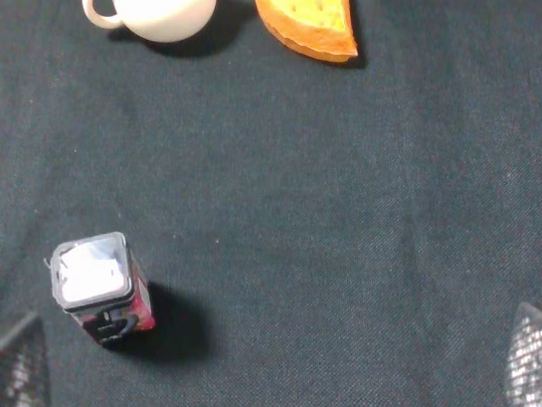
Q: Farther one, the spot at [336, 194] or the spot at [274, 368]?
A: the spot at [336, 194]
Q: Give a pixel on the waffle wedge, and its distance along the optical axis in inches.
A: [306, 14], 19.7 in
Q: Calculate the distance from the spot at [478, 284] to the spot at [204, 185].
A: 8.2 in
